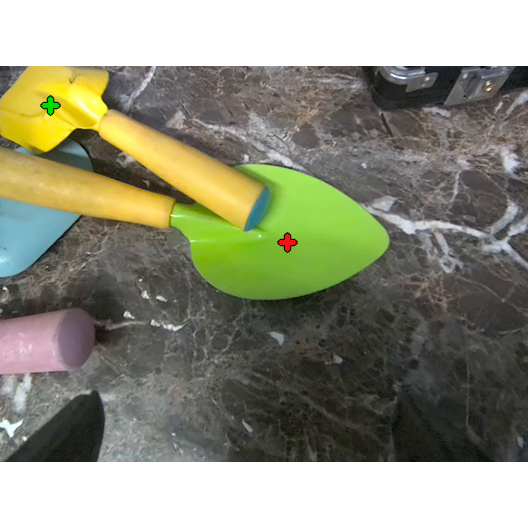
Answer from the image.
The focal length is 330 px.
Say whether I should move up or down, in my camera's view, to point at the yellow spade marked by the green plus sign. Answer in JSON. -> {"result": "up"}
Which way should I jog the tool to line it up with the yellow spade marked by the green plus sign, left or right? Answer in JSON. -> {"result": "left"}
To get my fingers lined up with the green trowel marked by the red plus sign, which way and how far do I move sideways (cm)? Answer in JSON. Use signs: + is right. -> {"right_cm": 2.2}
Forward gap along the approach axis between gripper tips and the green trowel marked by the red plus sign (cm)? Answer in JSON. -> {"result_cm": 9.2}
